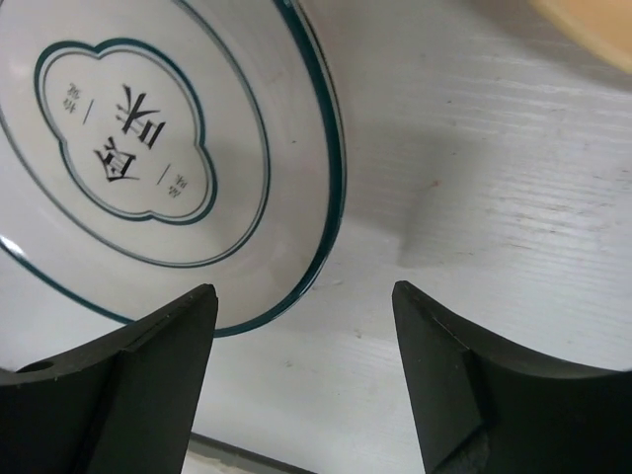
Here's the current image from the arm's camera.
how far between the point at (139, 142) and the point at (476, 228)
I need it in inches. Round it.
Approx. 5 inches
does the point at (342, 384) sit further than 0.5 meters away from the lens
No
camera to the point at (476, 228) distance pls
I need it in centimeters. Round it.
Approx. 14 centimeters
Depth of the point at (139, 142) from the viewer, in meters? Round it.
Approx. 0.15 meters
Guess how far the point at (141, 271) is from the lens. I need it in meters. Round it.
Approx. 0.19 meters
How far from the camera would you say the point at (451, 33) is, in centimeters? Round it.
Approx. 11 centimeters
